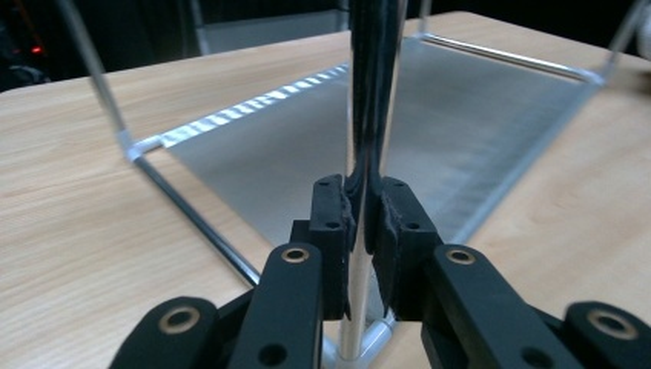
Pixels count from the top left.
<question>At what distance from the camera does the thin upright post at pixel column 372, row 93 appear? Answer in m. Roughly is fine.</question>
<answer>0.07 meters</answer>
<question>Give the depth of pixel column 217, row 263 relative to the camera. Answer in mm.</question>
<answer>211 millimeters</answer>
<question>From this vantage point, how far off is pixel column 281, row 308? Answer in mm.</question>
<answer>57 millimeters</answer>
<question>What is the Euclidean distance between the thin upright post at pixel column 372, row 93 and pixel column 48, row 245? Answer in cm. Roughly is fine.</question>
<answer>25 centimeters</answer>
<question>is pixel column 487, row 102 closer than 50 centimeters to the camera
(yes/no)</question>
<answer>yes</answer>
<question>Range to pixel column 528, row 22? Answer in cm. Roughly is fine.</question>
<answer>126 centimeters</answer>
